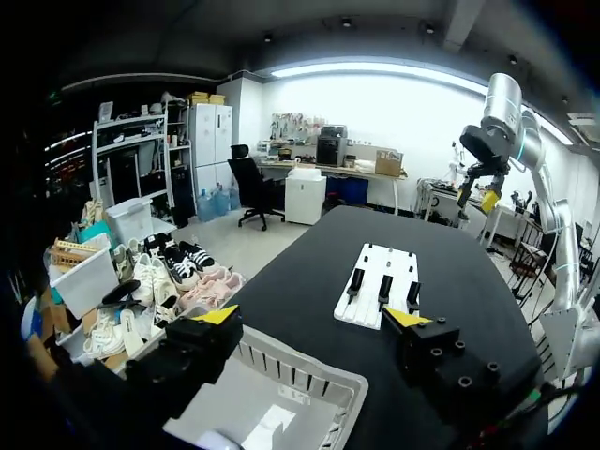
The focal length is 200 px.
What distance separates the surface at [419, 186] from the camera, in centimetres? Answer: 266.6 cm
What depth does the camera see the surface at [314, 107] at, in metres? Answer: 3.019 m
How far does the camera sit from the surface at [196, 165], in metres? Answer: 2.593 m
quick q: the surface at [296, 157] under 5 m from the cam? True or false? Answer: true
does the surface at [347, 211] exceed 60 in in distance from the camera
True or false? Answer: false
